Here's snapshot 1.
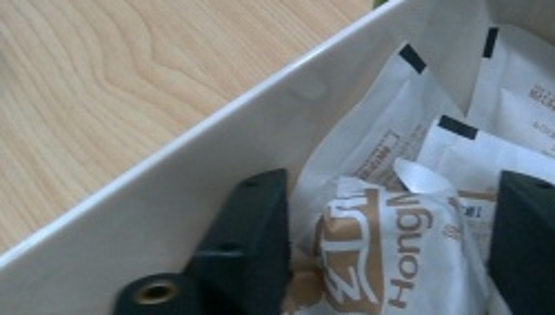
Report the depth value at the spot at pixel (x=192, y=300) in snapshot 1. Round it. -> 6 cm.
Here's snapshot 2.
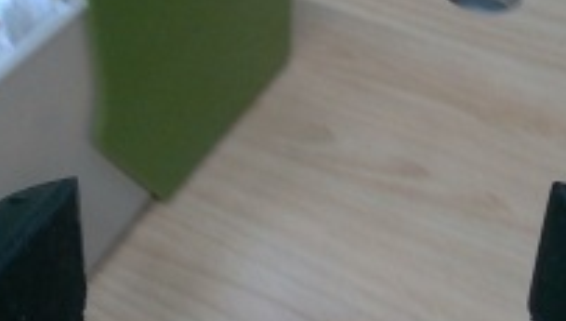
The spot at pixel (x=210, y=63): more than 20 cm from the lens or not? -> Yes.
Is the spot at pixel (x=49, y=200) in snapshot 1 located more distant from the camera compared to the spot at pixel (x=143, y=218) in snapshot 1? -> Yes.
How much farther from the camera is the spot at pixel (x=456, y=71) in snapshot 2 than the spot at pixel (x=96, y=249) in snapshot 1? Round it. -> 26 cm.
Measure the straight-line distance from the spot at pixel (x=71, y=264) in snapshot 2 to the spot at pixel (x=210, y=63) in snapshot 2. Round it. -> 18 cm.
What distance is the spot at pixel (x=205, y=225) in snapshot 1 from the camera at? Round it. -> 9 cm.
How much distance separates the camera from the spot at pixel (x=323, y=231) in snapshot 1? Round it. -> 8 cm.
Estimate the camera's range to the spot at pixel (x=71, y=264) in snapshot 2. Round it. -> 9 cm.
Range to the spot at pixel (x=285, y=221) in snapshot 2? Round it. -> 27 cm.
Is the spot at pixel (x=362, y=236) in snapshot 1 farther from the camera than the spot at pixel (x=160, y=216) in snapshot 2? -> No.
